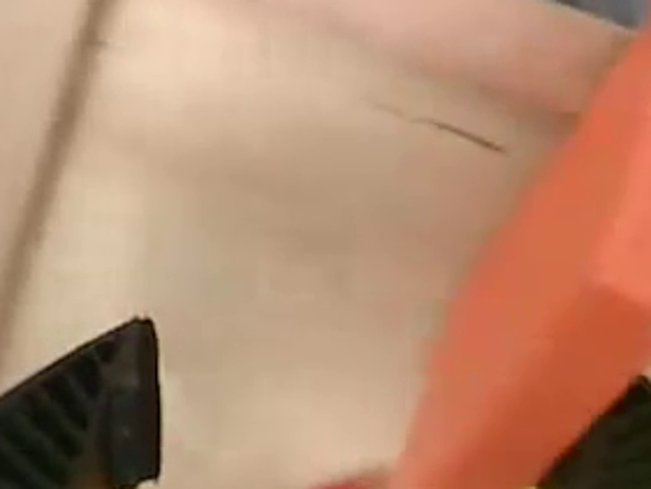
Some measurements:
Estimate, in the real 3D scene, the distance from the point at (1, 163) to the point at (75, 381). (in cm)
about 2.8 cm
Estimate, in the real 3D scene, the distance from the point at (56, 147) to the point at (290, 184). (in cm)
about 2.9 cm
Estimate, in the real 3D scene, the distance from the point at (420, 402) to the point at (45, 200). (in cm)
about 5.2 cm
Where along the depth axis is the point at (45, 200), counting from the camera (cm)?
about 12.7 cm
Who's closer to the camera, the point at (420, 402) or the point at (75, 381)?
the point at (75, 381)
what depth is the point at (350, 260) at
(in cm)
about 13.1 cm
